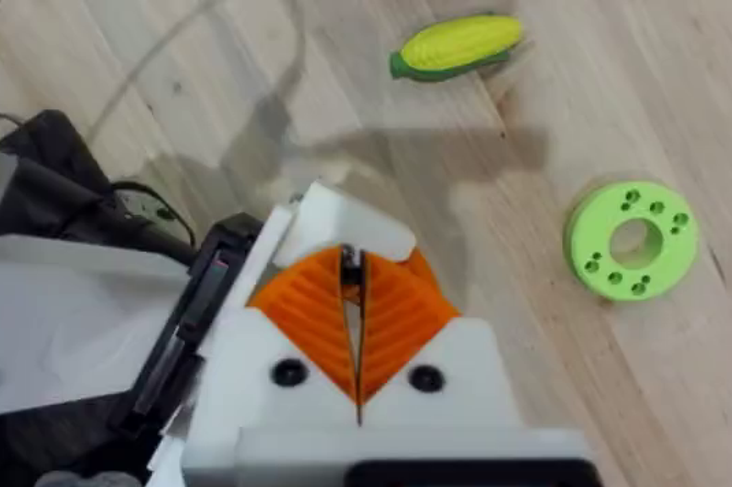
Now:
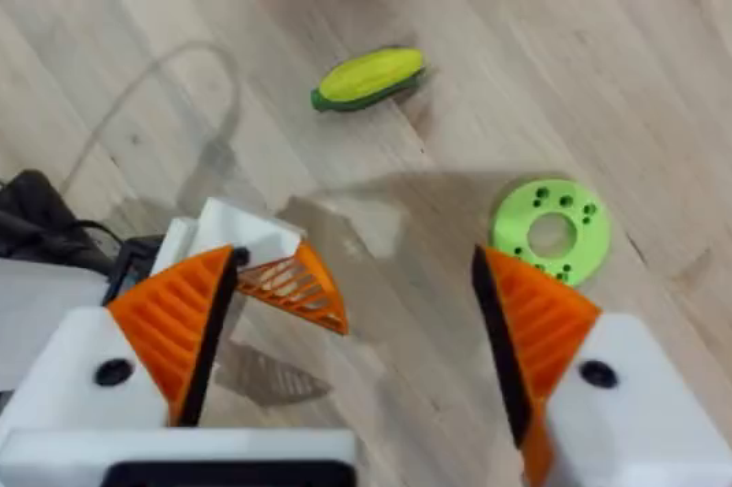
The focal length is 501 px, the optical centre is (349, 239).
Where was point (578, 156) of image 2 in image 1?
[672, 158]
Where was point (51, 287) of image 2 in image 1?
[129, 283]
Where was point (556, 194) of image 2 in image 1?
[647, 199]
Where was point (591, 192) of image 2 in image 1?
[681, 200]
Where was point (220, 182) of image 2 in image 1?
[273, 147]
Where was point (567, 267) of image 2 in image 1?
[645, 278]
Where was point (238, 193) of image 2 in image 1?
[292, 162]
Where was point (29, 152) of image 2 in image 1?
[52, 89]
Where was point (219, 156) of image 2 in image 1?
[273, 117]
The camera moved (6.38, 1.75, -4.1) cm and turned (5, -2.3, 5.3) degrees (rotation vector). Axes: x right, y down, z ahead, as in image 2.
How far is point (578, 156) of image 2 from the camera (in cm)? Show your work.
In image 1: (672, 158)
Lens distortion: small
Corrected for the turn = (672, 158) rotated by (-5, 2.3, -5.3) degrees = (690, 170)
Parallax in x = 690 - 578 = 112 px
Pixels from centre = 690 - 349 = 341 px
Depth = (focal length * move right - pixels from centre * move ahead) / parallax = (501 * 6.38 - 341 * (-4.1)) / 112 = (3196.38 - (-1398.1)) / 112 = 4594.48 / 112 = 41.0 cm
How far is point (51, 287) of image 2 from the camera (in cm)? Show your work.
In image 1: (129, 283)
Lens distortion: small
Corrected for the turn = (129, 283) rotated by (-5, 2.3, -5.3) degrees = (157, 346)
Parallax in x = 157 - 51 = 106 px
Pixels from centre = 157 - 349 = -192 px
Depth = (focal length * move right - pixels from centre * move ahead) / parallax = (501 * 6.38 - (-192) * (-4.1)) / 106 = (3196.38 - 787.2) / 106 = 2409.18 / 106 = 22.7 cm
